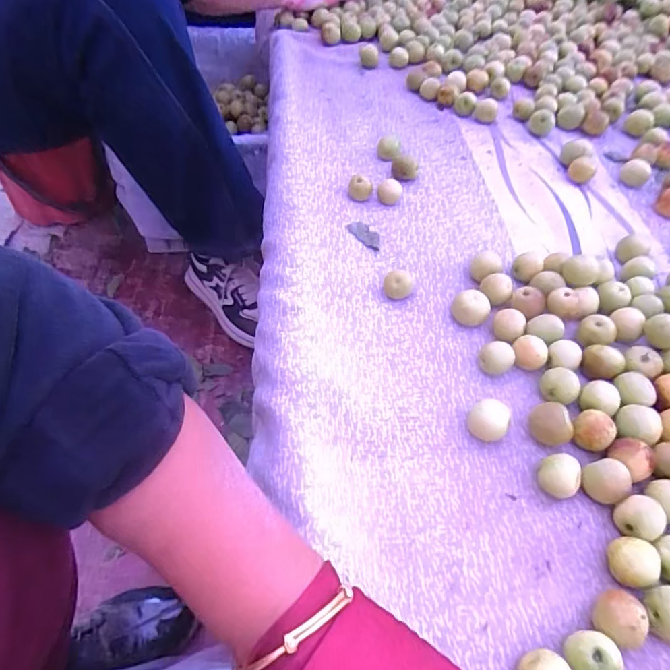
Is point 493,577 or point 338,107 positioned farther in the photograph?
point 338,107

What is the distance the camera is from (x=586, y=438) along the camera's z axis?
368 millimetres

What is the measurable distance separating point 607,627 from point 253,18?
108.4 cm

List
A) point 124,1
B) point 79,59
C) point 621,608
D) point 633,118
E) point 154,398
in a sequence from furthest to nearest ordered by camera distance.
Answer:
point 633,118
point 79,59
point 124,1
point 621,608
point 154,398

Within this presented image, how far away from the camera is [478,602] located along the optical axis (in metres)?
0.307

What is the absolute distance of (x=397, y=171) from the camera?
60.1 centimetres

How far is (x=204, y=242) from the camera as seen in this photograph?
2.448 feet

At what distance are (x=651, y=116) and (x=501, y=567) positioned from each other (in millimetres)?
656

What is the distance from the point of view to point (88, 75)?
0.564m

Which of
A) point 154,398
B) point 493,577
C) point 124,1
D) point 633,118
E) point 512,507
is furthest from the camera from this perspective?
point 633,118

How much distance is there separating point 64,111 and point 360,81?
42.0cm

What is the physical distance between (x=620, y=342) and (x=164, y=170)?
0.563 metres

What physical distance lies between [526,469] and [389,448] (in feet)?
0.339

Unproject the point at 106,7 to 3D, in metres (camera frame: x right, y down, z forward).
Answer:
(-0.213, -0.306, 0.465)

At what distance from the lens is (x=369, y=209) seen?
555mm

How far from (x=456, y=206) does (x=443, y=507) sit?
1.133 ft

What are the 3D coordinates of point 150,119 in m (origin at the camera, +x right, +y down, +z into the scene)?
(-0.214, -0.250, 0.578)

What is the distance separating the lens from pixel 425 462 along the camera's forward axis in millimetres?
374

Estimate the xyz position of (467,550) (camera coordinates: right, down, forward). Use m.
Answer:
(0.088, 0.143, 0.330)

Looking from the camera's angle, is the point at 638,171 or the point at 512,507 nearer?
the point at 512,507

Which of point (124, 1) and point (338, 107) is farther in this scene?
point (338, 107)

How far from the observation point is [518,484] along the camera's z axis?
366mm

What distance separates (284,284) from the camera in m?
0.444
